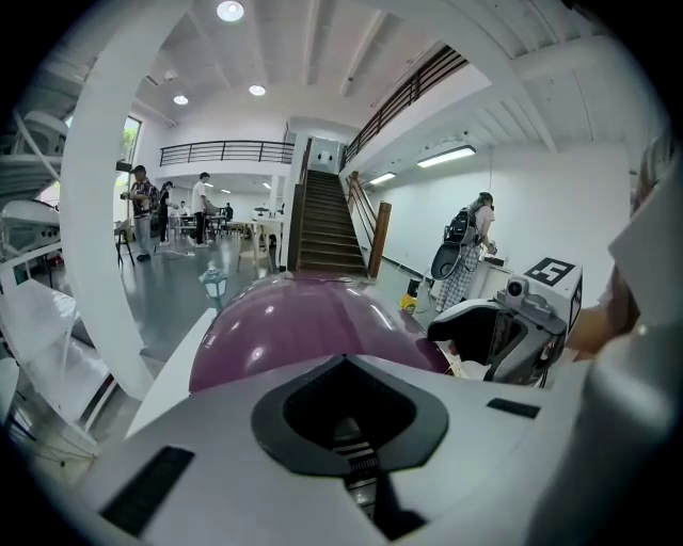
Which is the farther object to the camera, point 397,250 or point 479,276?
point 397,250

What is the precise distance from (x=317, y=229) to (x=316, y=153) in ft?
16.000

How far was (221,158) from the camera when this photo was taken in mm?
4289

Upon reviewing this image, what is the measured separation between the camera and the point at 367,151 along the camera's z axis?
314.8cm

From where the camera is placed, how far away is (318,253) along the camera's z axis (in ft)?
9.402

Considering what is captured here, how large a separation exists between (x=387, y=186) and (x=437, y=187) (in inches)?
85.27

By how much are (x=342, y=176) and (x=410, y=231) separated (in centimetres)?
321.9

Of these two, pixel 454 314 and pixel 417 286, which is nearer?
pixel 454 314

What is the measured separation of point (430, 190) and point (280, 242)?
10.840 ft

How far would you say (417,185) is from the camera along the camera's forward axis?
11.322 feet

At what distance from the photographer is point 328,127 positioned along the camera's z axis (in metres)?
5.051

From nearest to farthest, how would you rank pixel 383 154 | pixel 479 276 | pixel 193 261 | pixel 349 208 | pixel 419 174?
pixel 479 276
pixel 193 261
pixel 383 154
pixel 419 174
pixel 349 208

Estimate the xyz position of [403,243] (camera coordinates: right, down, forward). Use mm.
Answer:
(1638, -823, 4019)

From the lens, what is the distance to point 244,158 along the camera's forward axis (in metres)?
4.614

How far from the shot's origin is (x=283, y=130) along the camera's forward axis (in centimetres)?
470.5

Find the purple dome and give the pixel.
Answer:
(299, 319)

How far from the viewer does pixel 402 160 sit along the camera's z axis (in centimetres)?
327.0

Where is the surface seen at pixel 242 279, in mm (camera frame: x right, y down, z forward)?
(-1358, 67, 2027)
